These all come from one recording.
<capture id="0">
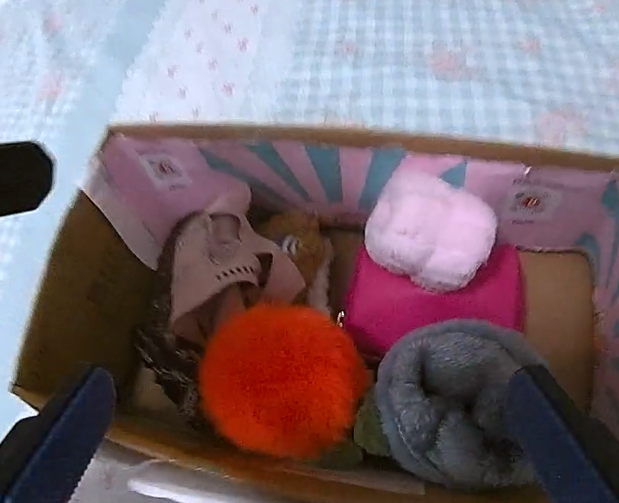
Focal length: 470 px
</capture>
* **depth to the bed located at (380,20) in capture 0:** 393 mm
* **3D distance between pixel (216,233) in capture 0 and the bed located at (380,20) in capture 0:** 278 mm
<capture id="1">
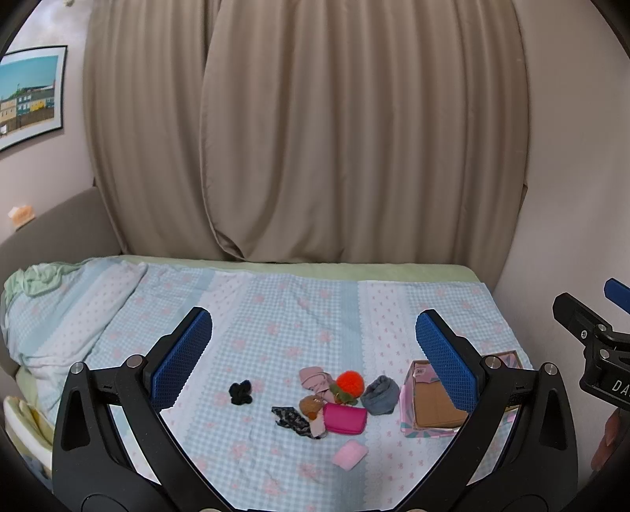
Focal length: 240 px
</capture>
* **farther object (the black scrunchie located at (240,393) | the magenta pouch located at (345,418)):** The black scrunchie
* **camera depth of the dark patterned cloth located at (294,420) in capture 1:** 450 mm
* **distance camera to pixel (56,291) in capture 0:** 231 mm
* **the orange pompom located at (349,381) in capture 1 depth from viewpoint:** 541 mm
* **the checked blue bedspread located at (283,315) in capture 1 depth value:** 815 mm
